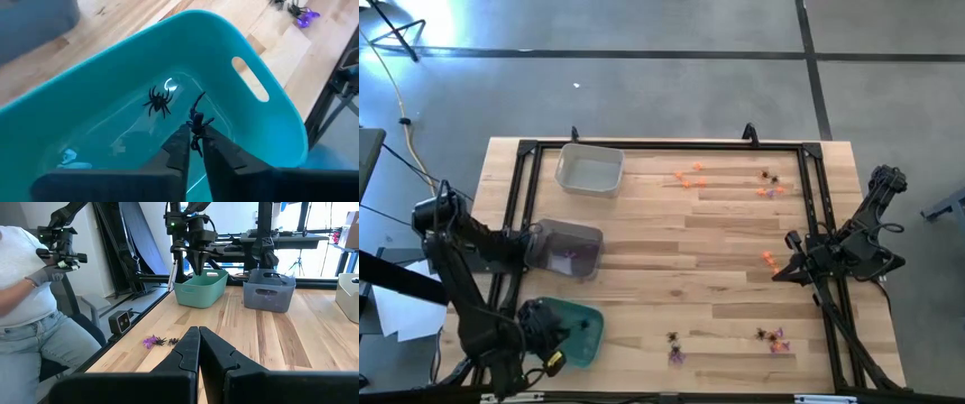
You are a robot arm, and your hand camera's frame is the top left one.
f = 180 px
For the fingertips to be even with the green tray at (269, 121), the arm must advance 4.9 centimetres.
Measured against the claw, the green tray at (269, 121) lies right.
